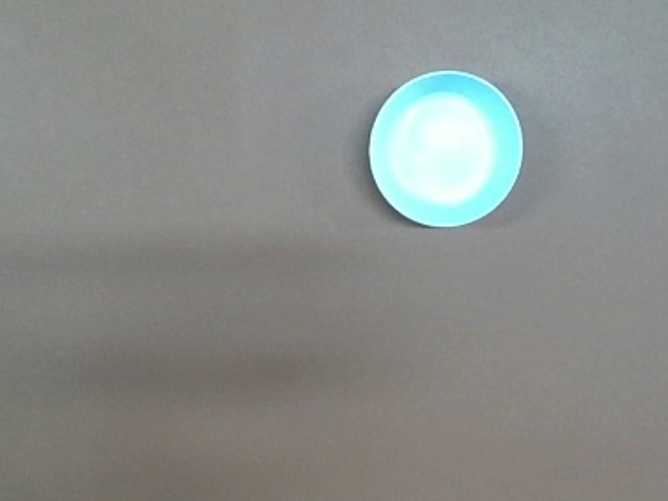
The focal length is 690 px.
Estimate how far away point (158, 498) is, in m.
0.656
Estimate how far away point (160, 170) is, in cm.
58.6
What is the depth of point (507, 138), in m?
0.549
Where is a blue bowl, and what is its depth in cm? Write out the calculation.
Pixel: (447, 151)
Edge pixels: (445, 71), (445, 225)
Apparent span = 225 - 71 = 154 px
True span ~ 12.2 cm
Distance = focal length * true span / apparent span = 690 * 12.2 / 154 = 54.7 cm
